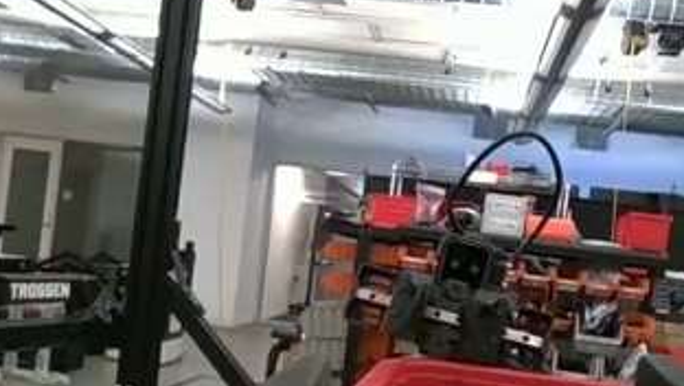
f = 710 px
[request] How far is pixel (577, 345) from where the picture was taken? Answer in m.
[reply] around 2.148m
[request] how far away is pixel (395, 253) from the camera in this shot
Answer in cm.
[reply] around 255.2cm
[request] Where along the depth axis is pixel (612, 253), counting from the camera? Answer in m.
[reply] around 2.162m
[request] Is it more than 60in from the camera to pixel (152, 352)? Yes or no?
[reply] no
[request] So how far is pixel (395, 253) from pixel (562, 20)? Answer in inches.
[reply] around 57.8in
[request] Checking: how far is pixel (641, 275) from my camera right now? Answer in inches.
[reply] around 86.1in
